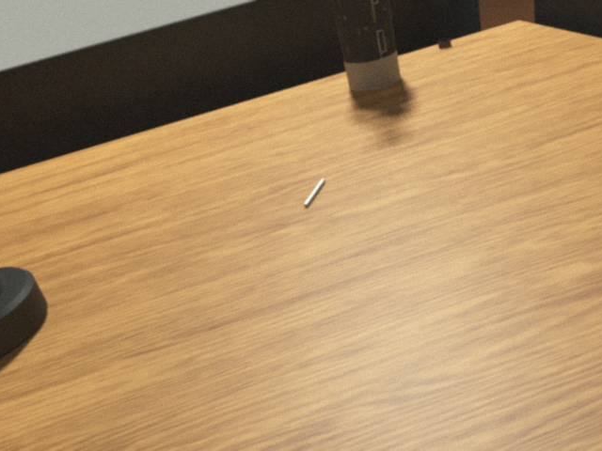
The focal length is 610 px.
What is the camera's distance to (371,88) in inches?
33.48

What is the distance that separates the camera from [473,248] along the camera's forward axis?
0.454m

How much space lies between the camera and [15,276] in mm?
512

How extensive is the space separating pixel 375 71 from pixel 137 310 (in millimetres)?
507

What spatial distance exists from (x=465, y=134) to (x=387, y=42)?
0.814 ft

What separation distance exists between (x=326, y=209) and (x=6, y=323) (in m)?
0.284

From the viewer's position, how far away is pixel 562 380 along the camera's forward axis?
0.326m

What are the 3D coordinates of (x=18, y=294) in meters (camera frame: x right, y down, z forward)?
(-0.224, 0.055, 0.483)

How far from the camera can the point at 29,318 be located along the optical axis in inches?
19.13

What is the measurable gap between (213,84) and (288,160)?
449 mm

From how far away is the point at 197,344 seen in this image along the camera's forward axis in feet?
1.410

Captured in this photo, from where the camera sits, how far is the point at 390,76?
848 mm

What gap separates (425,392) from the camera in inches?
13.42

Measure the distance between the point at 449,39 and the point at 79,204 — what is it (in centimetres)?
60.8

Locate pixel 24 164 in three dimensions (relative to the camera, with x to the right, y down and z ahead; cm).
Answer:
(-48.3, -10.6, 106.6)

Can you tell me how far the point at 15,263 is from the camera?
62.0cm

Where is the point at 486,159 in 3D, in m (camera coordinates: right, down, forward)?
(0.178, -0.063, 0.579)
